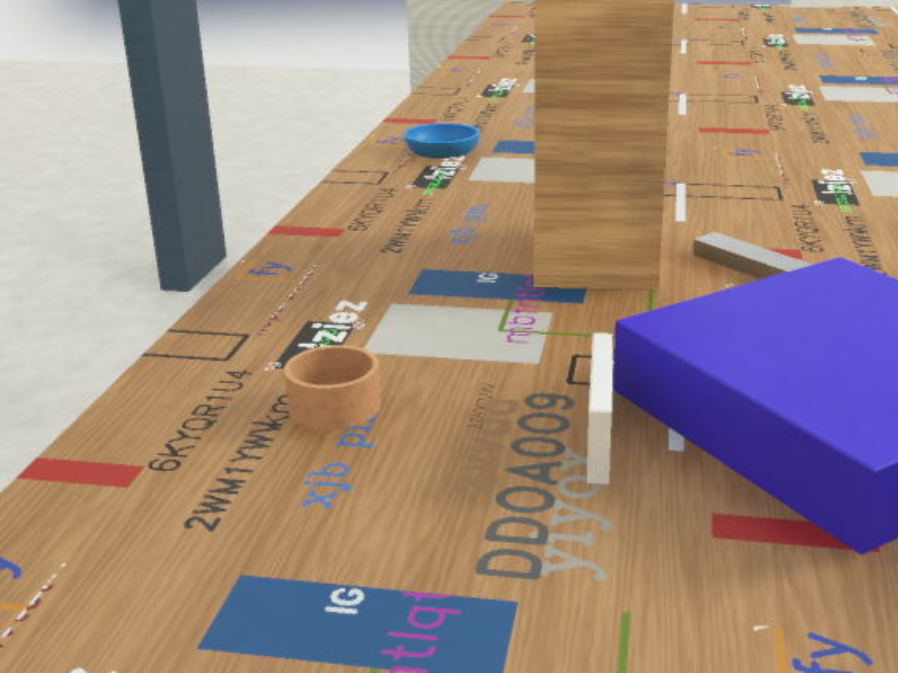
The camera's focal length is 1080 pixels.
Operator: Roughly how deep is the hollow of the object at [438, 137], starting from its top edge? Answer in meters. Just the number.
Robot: 0.010
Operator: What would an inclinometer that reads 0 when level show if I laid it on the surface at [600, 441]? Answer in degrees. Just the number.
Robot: 90
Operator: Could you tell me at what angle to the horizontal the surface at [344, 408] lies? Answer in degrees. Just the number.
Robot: 89
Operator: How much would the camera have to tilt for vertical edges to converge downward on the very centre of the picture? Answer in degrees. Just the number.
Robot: 64
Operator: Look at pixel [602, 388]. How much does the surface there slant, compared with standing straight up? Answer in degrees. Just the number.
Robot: 88
